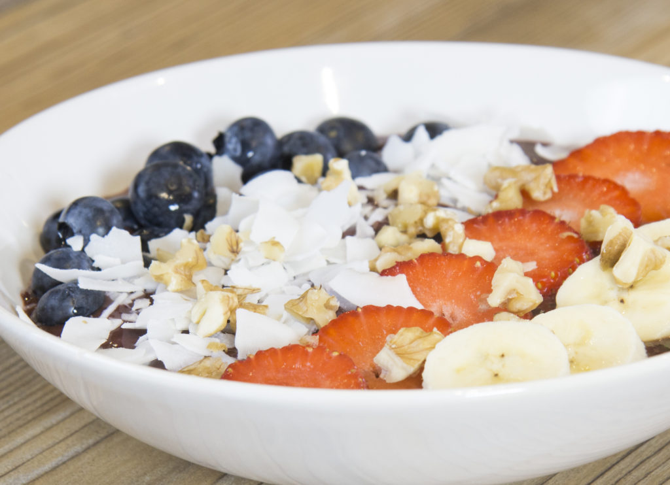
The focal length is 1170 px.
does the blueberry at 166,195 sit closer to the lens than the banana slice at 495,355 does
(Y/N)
N
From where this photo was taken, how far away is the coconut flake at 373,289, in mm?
Close to 270 millimeters.
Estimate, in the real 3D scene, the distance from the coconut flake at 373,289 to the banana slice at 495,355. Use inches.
I'd say 1.7 inches.
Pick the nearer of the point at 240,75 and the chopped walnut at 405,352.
The chopped walnut at 405,352, it seems.
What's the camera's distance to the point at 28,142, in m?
Approximately 0.331 meters.
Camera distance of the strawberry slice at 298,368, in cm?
About 24.0 centimeters from the camera.
